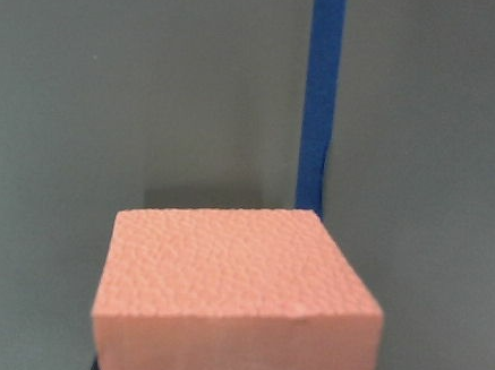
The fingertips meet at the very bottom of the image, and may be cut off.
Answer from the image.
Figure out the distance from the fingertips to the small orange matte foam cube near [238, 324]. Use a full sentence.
Measured from the fingertips, the small orange matte foam cube near [238, 324] is 63 millimetres away.

